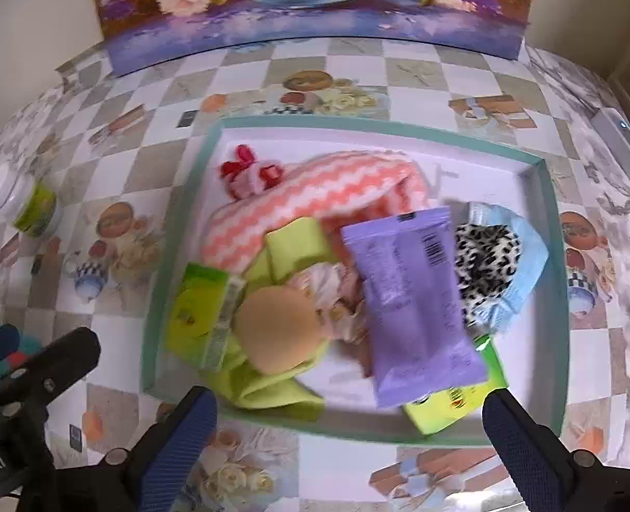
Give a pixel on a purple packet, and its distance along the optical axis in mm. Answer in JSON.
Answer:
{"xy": [407, 304], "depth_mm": 162}

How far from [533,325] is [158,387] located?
287mm

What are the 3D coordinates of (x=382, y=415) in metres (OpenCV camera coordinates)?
(0.044, 0.106, 0.190)

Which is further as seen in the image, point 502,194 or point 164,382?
point 502,194

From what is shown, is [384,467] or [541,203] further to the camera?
[541,203]

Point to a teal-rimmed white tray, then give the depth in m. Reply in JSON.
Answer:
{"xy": [553, 262], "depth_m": 0.199}

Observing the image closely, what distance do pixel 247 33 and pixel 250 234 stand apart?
1.029ft

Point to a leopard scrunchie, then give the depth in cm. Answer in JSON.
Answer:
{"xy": [488, 256], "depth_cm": 16.7}

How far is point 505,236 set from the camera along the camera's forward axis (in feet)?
0.538

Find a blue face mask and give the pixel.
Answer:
[523,262]

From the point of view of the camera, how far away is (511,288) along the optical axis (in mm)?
186

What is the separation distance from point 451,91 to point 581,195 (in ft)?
0.575

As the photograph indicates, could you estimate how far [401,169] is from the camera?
0.678 feet

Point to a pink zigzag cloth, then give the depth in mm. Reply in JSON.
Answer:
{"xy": [319, 192], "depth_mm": 214}

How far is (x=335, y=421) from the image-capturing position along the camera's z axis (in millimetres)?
191

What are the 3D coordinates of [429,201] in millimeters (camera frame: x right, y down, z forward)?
(90, -45, 242)

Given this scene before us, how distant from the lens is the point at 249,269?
216mm

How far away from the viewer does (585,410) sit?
16.7 cm

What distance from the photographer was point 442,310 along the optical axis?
0.151 meters

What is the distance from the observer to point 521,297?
7.34 inches

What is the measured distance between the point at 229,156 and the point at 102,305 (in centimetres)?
17.9

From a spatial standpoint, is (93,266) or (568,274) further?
(93,266)

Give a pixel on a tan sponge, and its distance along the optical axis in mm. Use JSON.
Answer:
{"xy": [276, 333], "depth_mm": 174}
